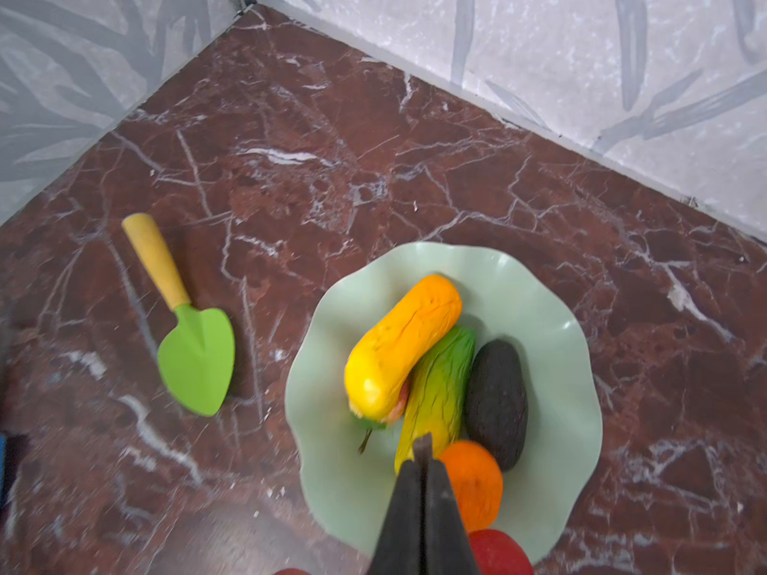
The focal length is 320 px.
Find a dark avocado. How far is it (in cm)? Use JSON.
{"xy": [495, 396], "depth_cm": 24.8}
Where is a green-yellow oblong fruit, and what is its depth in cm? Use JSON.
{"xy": [441, 370], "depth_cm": 26.1}
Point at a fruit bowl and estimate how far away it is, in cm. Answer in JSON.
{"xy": [511, 308], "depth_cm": 27.8}
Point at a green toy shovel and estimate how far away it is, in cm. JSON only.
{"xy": [198, 346], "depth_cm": 31.8}
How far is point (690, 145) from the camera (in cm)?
33.8
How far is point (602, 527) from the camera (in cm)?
26.0
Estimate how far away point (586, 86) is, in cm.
35.4
